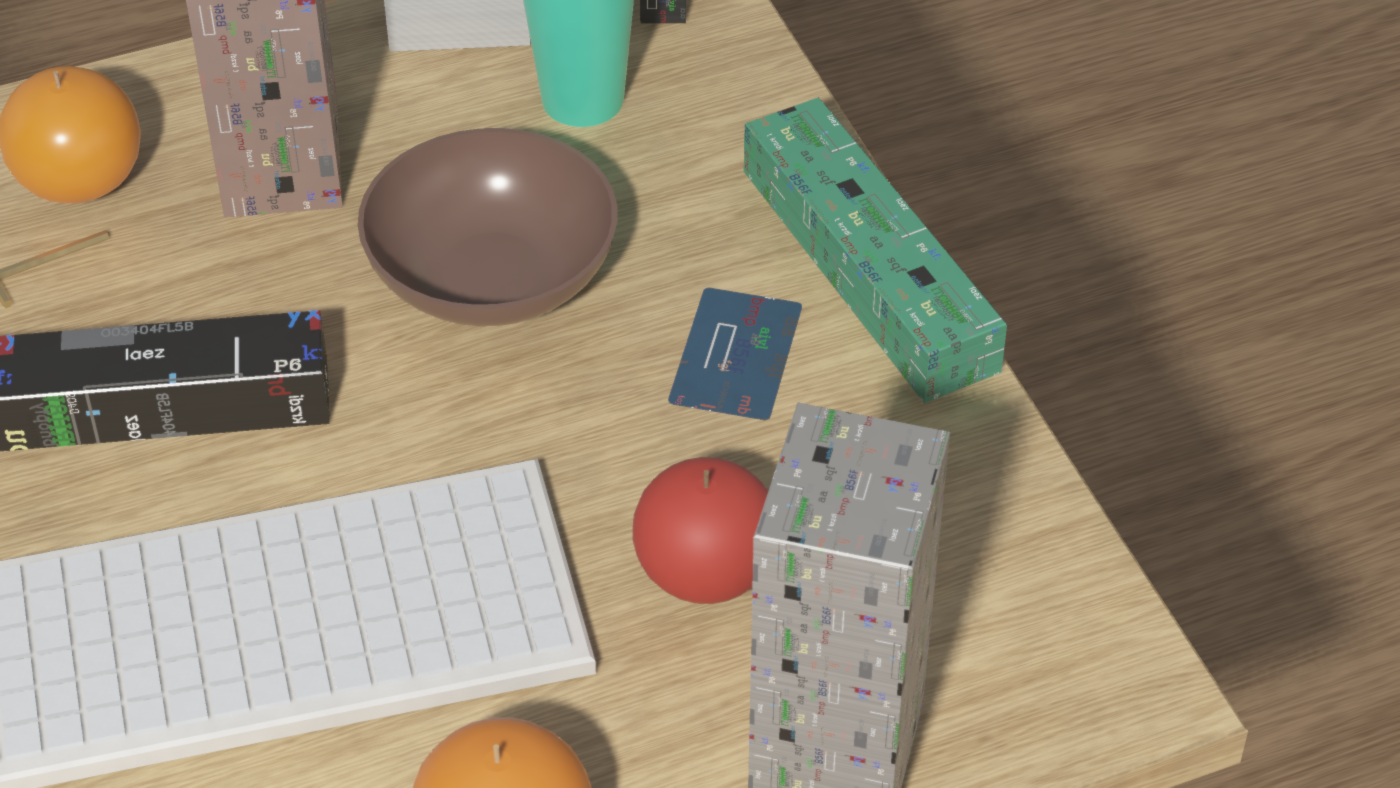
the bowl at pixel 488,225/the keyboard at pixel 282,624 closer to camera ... The keyboard
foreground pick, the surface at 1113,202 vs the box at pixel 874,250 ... The box at pixel 874,250
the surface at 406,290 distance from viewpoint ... 143 centimetres
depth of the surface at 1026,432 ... 142 centimetres
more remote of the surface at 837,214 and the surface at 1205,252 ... The surface at 1205,252
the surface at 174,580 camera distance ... 134 centimetres
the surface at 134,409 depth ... 140 centimetres
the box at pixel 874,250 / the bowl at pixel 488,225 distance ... 22 centimetres
